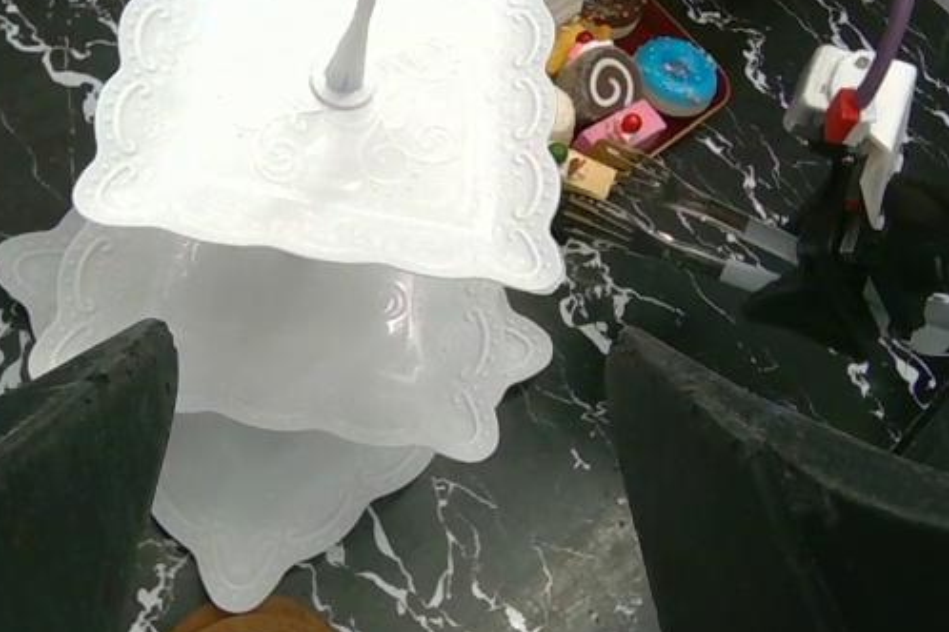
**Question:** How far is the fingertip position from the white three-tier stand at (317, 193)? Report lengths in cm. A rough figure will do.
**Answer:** 12 centimeters

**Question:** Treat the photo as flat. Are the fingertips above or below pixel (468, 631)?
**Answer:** above

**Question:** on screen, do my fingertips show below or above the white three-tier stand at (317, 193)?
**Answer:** below

